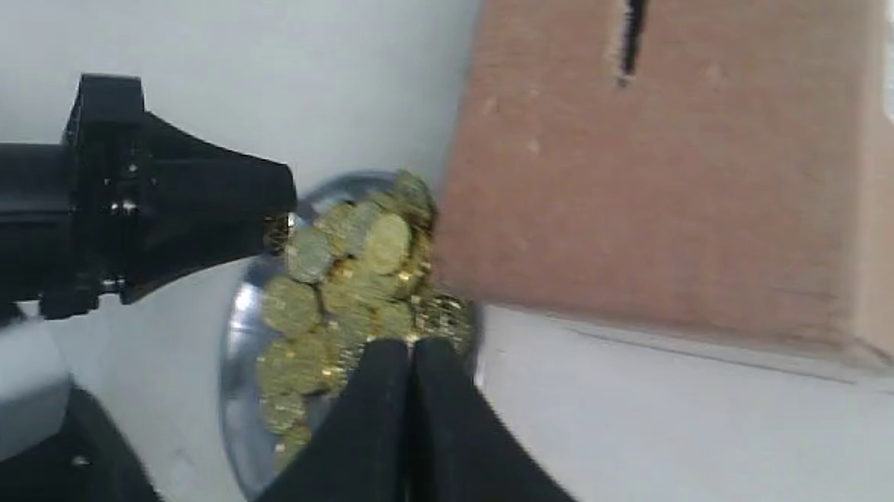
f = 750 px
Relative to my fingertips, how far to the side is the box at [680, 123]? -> right: 0.085 m
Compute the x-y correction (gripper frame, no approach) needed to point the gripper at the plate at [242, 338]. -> left: 0.100 m, down: 0.184 m
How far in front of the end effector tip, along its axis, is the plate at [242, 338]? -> 0.312 m
